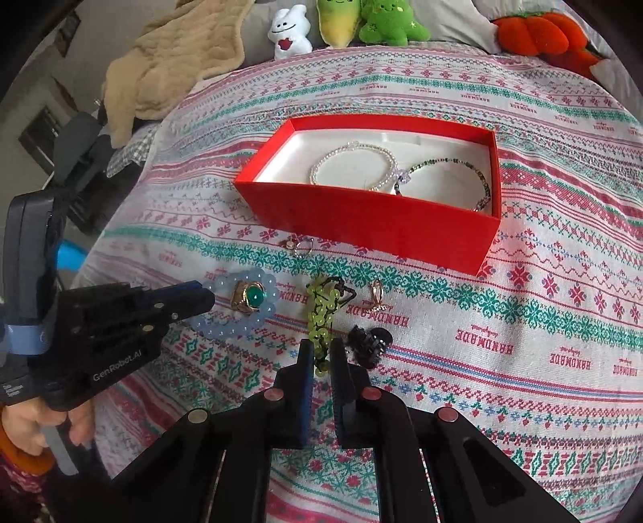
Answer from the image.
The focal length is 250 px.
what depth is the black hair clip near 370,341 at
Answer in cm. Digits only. 14
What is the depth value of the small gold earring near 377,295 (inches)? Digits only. 6
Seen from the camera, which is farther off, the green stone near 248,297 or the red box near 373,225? green stone
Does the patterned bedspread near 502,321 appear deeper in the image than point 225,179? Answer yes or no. no
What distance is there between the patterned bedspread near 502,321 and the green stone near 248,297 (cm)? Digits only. 17
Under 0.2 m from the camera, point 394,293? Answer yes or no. yes
